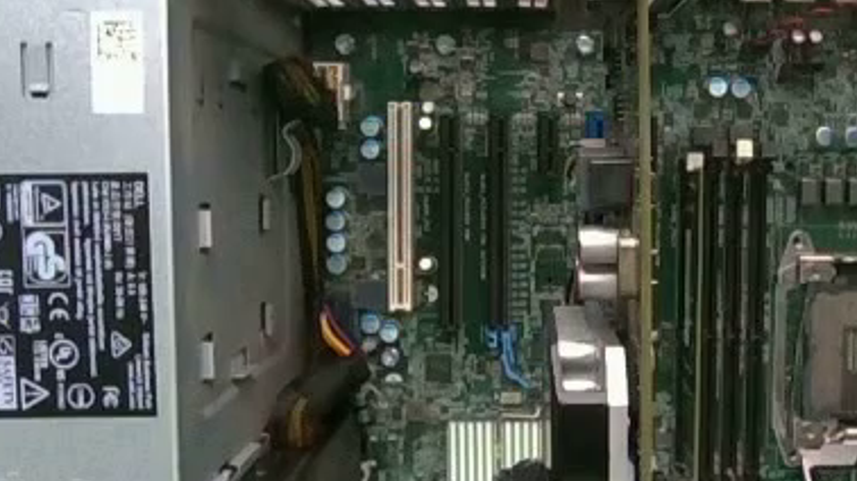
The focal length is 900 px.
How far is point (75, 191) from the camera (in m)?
0.230
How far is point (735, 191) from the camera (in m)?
0.378
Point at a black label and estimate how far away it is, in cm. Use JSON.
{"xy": [57, 341], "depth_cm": 23.2}
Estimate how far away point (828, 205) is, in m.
0.383
